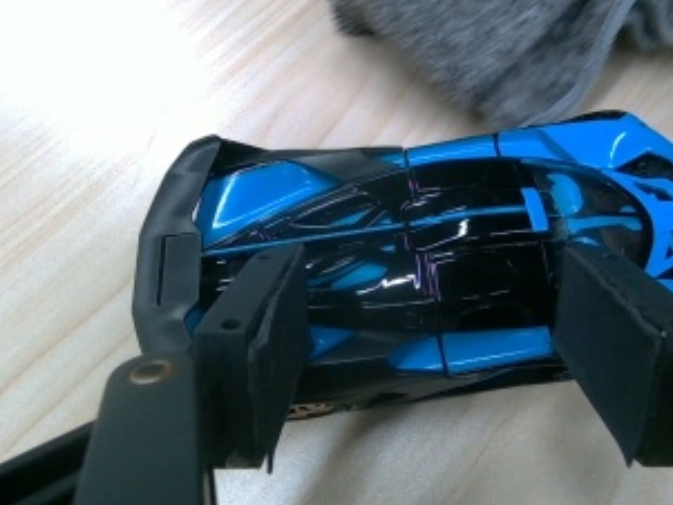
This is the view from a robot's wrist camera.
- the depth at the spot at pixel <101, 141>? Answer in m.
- 0.180 metres.
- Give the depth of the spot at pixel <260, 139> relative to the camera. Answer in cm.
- 17.3 centimetres.
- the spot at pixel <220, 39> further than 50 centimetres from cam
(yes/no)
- No.
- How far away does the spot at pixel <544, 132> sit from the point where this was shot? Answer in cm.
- 13.0 centimetres.
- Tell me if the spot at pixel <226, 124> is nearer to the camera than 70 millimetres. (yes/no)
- No.
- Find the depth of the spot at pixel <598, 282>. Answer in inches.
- 3.0 inches.
